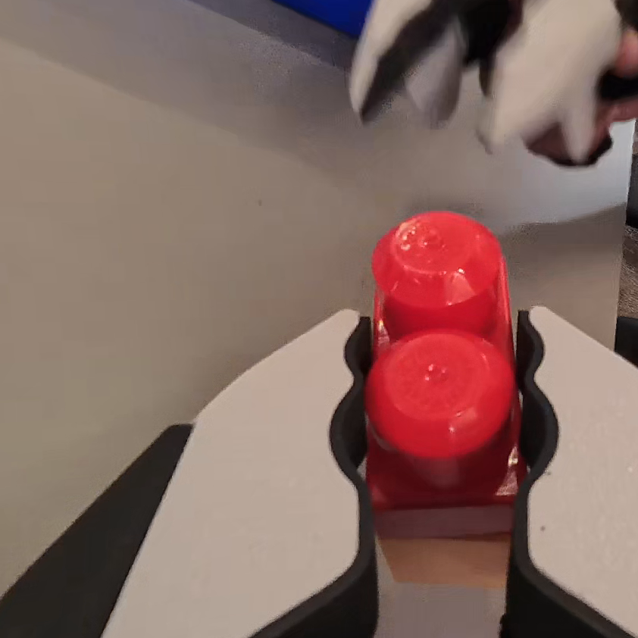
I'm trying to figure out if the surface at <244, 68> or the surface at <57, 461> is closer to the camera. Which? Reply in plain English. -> The surface at <57, 461>, I think.
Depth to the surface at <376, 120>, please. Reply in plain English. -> Looks like 35.1 centimeters.
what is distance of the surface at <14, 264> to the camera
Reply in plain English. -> Around 26.5 centimeters.
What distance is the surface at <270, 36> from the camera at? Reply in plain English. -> 37.6 centimeters or so.
